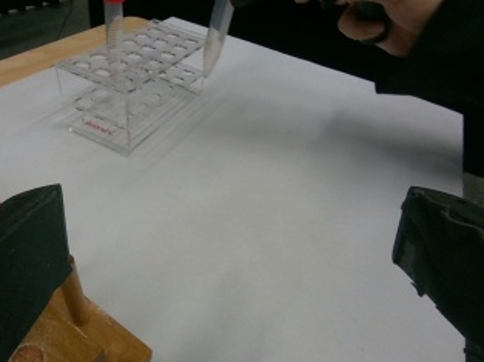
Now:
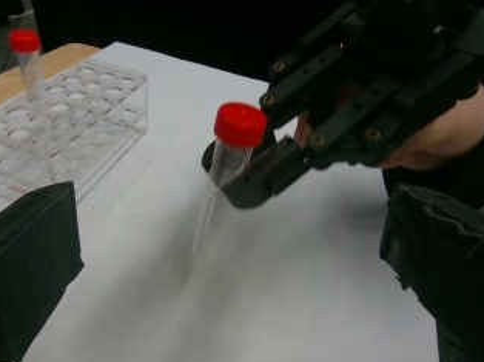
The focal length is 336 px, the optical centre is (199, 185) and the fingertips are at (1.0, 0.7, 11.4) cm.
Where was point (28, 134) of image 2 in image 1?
[109, 74]
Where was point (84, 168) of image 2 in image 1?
[150, 113]
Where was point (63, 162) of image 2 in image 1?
[135, 104]
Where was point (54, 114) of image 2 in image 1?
[130, 61]
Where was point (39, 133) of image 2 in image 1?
[118, 73]
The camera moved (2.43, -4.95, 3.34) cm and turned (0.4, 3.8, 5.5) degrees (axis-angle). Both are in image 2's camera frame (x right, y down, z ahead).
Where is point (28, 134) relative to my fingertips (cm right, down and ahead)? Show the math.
Match in image 1: (109, 74)
Lens distortion: small
Corrected for the turn = (109, 74) rotated by (-0.4, -3.8, -5.5) degrees = (74, 85)
Disparity in y = 85 - 134 = -49 px
Pixels from centre = 85 - 185 = -100 px
Depth = (focal length * move down - pixels from centre * move ahead) / disparity = (336 * (-4.95) - (-100) * 3.34) / (-49) = (-1663.2 - (-334)) / (-49) = -1329.2 / (-49) = 27.1 cm
Right of the camera = (x - centre x) * depth / focal length = (28 - 199) * 27.1 / 336 = -13.8 cm
Down from the camera = (y - centre y) * depth / focal length = (134 - 185) * 27.1 / 336 = -4.1 cm
From the fingertips = (right, down, depth) - fingertips = (-13.8, -4.1, 27.1) - (1.0, 0.7, 11.4) = (-14.8, -4.8, 15.7) cm
If I closed now, would that point be between the fingertips? no
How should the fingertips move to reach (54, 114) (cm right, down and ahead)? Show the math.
Match in image 1: (130, 61)
Lens distortion: small
Corrected for the turn = (130, 61) rotated by (-0.4, -3.8, -5.5) degrees = (95, 70)
Disparity in y = 70 - 114 = -44 px
Pixels from centre = 70 - 185 = -115 px
Depth = (focal length * move down - pixels from centre * move ahead) / disparity = (336 * (-4.95) - (-115) * 3.34) / (-44) = (-1663.2 - (-384.1)) / (-44) = -1279.1 / (-44) = 29.1 cm
Right of the camera = (x - centre x) * depth / focal length = (54 - 199) * 29.1 / 336 = -12.6 cm
Down from the camera = (y - centre y) * depth / focal length = (114 - 185) * 29.1 / 336 = -6.1 cm
From the fingertips = (right, down, depth) - fingertips = (-12.6, -6.1, 29.1) - (1.0, 0.7, 11.4) = (-13.6, -6.8, 17.7) cm
If I closed now, would that point be between the fingertips? no
